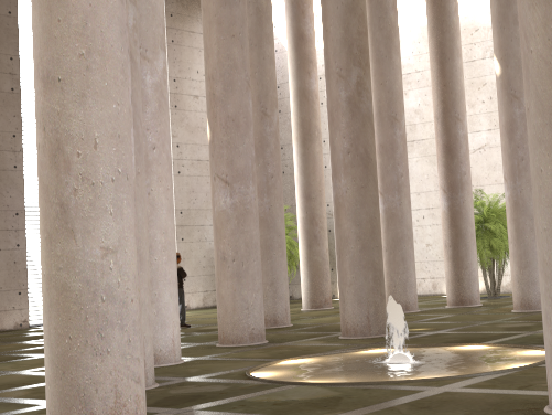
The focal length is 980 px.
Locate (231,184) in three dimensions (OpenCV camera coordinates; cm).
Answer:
(-74, -39, 1675)

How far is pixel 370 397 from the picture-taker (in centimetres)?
960

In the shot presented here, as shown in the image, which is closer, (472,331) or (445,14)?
(472,331)

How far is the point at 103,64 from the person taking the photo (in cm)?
815

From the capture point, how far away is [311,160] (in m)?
26.2

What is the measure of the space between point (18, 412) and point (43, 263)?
2971 millimetres

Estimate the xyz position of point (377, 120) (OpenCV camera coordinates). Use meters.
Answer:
(2.35, -2.01, 22.52)

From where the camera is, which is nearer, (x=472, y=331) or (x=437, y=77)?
(x=472, y=331)

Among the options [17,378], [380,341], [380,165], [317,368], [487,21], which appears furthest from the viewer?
[487,21]

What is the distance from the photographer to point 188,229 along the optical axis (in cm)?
3140

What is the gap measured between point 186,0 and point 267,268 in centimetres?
1442

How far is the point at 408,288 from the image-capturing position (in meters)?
22.2

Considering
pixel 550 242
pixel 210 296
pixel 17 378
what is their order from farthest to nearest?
pixel 210 296 > pixel 17 378 > pixel 550 242

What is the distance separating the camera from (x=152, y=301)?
1421cm

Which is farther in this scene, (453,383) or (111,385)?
(453,383)

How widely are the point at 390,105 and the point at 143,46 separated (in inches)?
363

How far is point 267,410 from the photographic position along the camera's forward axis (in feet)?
30.6

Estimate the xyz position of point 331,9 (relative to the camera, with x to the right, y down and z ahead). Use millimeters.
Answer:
(949, -3411, 16723)

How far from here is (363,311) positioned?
16374 mm

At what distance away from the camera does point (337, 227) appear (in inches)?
657

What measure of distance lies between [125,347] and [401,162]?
49.4 ft

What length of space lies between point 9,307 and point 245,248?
11904 mm

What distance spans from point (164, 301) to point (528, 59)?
25.2 feet
